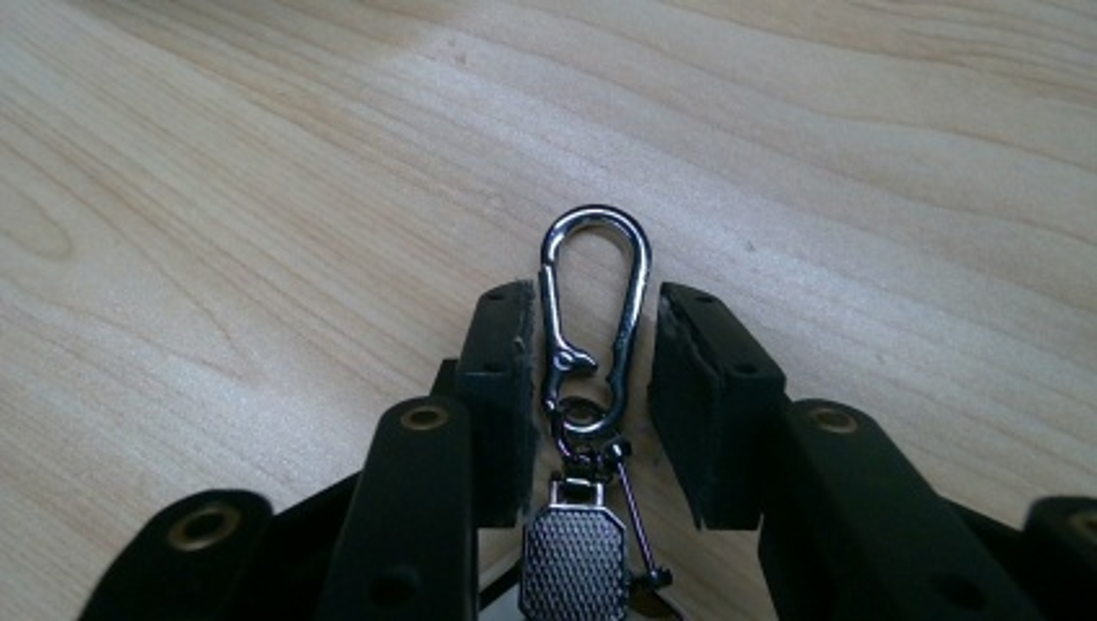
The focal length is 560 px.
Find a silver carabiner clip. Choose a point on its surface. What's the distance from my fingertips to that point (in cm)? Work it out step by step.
Where the fingertips would meet: pixel (592, 343), depth ≈ 11.2 cm
Silver carabiner clip: pixel (570, 360), depth ≈ 9.3 cm
Forward = object depth − fingertip depth = 9.3 − 11.2 = -1.9 cm
Right of the fingertips ≈ -0.5 cm
Down from the fingertips ≈ 0.2 cm
Straight-line distance = √(forward² + right² + down²) = √((-1.9)² + (-0.5)² + 0.2²) = 2.0 cm
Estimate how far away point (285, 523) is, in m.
0.061
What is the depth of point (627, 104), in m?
0.121
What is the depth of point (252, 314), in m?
0.115
